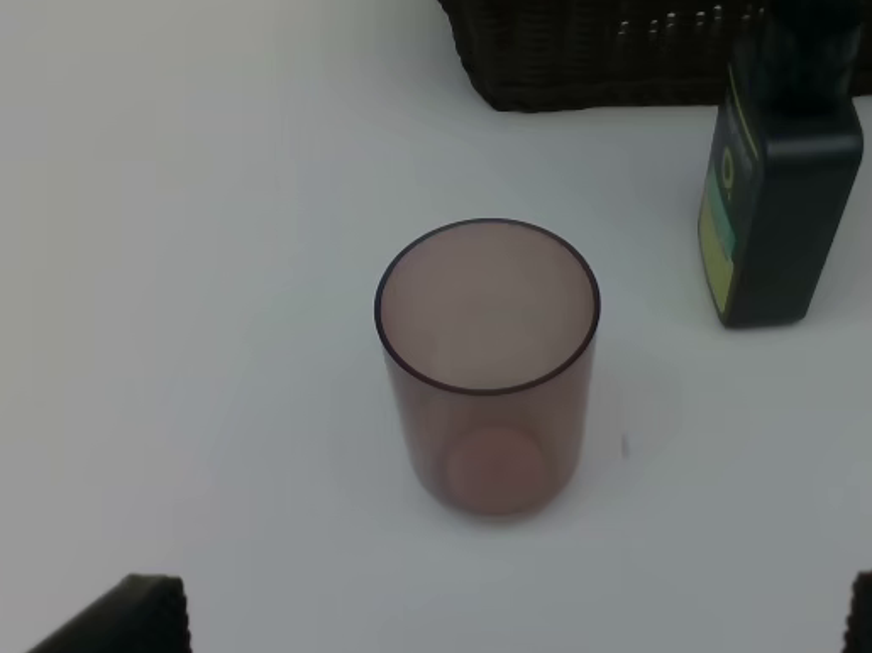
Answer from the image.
**Question:** Fingertips to the mauve cup @ 491,367: how far, in cm?
**Answer:** 25.8

**Question:** In the approach direction, what's the distance between the fingertips and the green bottle @ 779,197, in cm?
**Answer:** 24.4

**Question:** how far left or right do the fingers have to go to be in line with the green bottle @ 779,197
In cm, please.
**Answer:** right by 9.6

